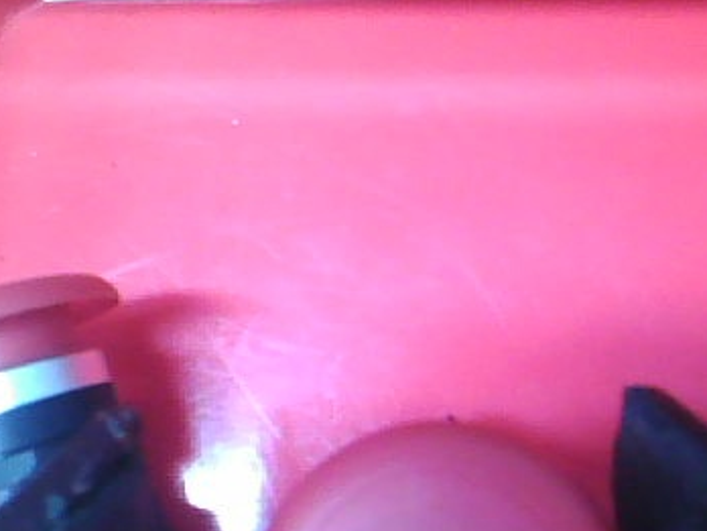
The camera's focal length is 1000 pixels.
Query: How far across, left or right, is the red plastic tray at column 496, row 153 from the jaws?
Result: 2.0 centimetres to the right, more or less.
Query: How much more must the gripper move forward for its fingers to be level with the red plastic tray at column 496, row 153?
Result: About 8.1 centimetres.
